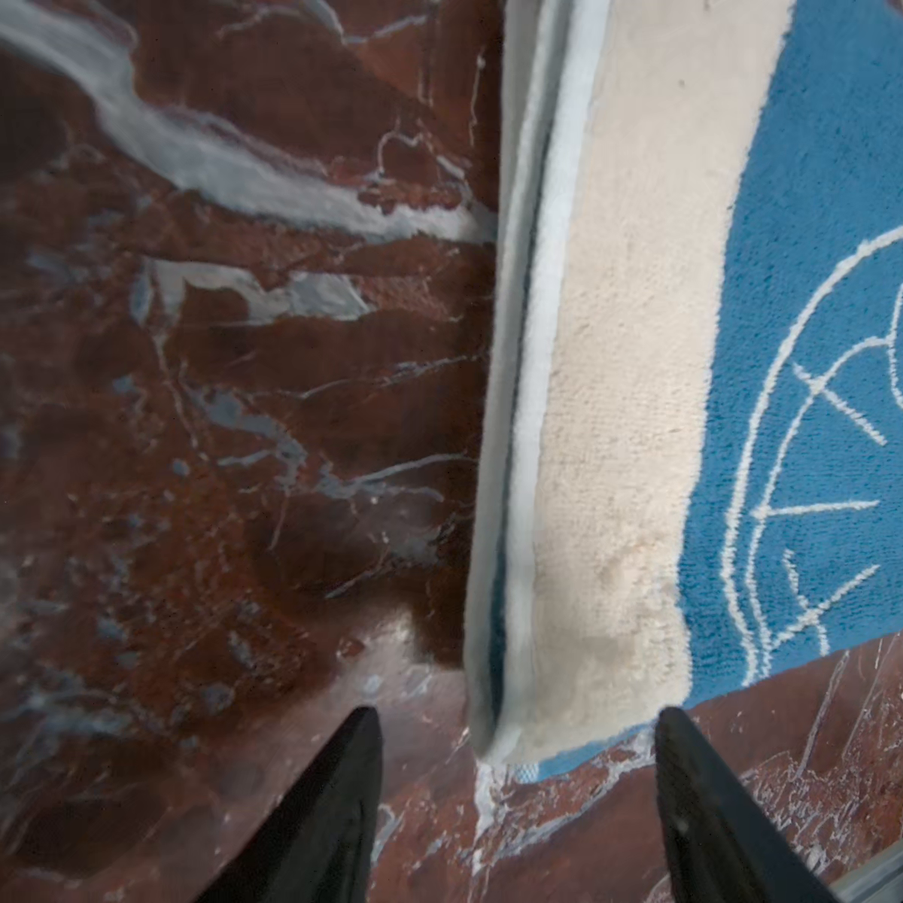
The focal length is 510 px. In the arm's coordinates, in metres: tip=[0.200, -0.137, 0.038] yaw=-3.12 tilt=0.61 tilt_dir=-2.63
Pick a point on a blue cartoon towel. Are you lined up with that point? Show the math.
Blue cartoon towel: at (815, 287)
Spot straight below the gripper: (478, 698)
Error right in the image ≈ 0.099 m
Error up in the image ≈ 0.081 m
Image right, in the arm's axes = (cos(yaw), sin(yaw)) = (cos(-3.12), sin(-3.12)) = (-1.000, -0.022)
Image up, in the arm's axes = (-sin(yaw), cos(yaw)) = (0.022, -1.000)
Move = error right × image right + error up × image up = 0.099 × (-1.000, -0.022) + 0.081 × (0.022, -1.000) = (-0.097, -0.083) m
Target = tip + move = (0.200, -0.137) + (-0.097, -0.083) = (0.103, -0.220) m
Length of the move = √((-0.097)² + (-0.083)²) = 0.128 m
Lined up (within 0.02 m)? 0.128 ≥ 0.02, so no
